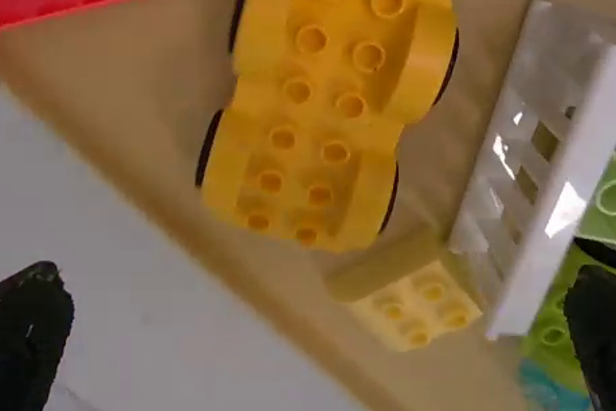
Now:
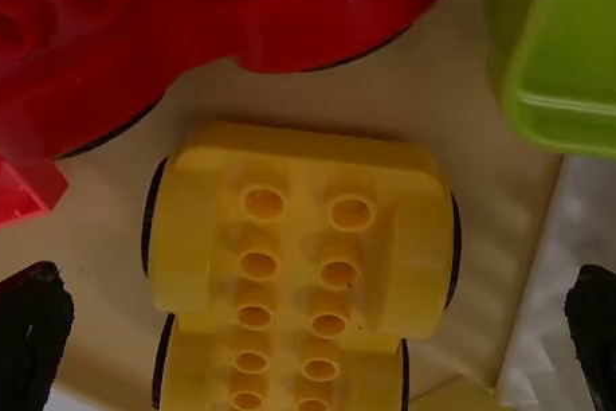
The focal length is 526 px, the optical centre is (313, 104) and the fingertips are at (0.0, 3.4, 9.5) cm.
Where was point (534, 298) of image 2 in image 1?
[491, 133]
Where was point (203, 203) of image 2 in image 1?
out of view
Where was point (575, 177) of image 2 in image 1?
[533, 28]
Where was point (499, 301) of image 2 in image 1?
[463, 145]
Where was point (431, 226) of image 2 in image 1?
[440, 30]
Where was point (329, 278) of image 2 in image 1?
[361, 60]
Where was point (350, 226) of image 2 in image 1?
[385, 12]
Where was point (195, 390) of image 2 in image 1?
[238, 155]
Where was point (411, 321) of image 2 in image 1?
[414, 102]
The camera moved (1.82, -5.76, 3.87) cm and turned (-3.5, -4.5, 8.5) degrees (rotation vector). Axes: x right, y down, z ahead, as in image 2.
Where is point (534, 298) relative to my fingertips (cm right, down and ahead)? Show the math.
Match in image 1: (491, 133)
Lens distortion: small
Without the rotation = (491, 133) rotated by (3.5, 4.5, -8.5) degrees = (538, 71)
Shift in y = 71 - 298 = -227 px
Pixels from centre = 71 - 104 = -33 px
Depth = (focal length * move down - pixels from centre * move ahead) / shift = (526 * (-5.76) - (-33) * 3.87) / (-227) = (-3029.76 - (-127.71)) / (-227) = -2902.05 / (-227) = 12.8 cm
Right of the camera = (x - centre x) * depth / focal length = (534 - 313) * 12.8 / 526 = 5.4 cm
Down from the camera = (y - centre y) * depth / focal length = (298 - 104) * 12.8 / 526 = 4.7 cm
From the fingertips = (right, down, depth) - fingertips = (5.4, 4.7, 12.8) - (0.0, 3.4, 9.5) = (5.4, 1.3, 3.3) cm
Between the fingers? no
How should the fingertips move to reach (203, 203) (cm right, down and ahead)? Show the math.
Match in image 1: out of view, so can't triangulate
Depth by eye ~ 9.4 cm
Right of the camera = (x - centre x) * depth / focal length = (203 - 313) * 9.4 / 526 = -2.0 cm
Down from the camera = (y - centre y) * depth / focal length = (203 - 104) * 9.4 / 526 = 1.8 cm
From the fingertips = (right, down, depth) - fingertips = (-2.0, 1.8, 9.4) - (0.0, 3.4, 9.5) = (-2.0, -1.6, -0.1) cm
Between the fingers? maybe
